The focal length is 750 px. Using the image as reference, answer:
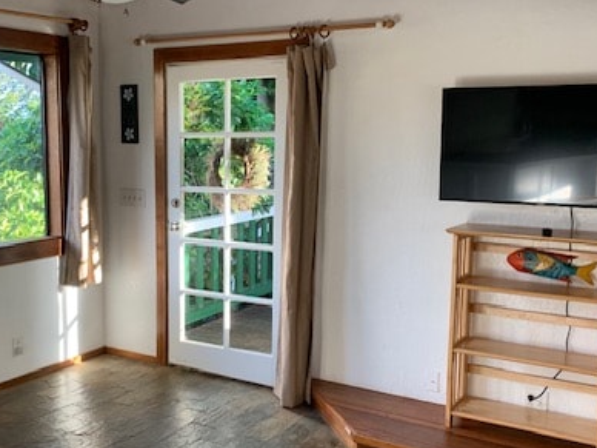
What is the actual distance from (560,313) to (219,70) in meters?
2.39

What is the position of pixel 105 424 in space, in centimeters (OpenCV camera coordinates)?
(-106, 111, 404)

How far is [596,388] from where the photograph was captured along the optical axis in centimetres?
357

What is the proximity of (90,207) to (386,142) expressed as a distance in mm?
1977

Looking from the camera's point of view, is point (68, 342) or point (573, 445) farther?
point (68, 342)

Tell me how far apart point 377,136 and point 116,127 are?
74.3 inches

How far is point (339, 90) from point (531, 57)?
1.03m

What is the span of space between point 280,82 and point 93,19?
1502 millimetres

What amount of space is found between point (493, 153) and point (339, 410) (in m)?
1.55

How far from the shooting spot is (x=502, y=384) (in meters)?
4.00

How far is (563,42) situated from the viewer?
12.3 ft

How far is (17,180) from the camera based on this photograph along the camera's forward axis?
15.1ft

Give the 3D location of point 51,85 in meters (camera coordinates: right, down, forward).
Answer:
(-1.59, -0.89, 4.72)

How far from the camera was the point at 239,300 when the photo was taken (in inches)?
187

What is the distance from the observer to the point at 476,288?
3.72 metres

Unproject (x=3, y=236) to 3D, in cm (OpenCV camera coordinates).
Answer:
(-184, 8, 453)

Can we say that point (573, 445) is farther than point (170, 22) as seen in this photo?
No

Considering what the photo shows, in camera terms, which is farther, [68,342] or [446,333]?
[68,342]

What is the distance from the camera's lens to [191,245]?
4916 millimetres

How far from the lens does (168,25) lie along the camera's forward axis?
479 cm

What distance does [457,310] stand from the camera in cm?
378
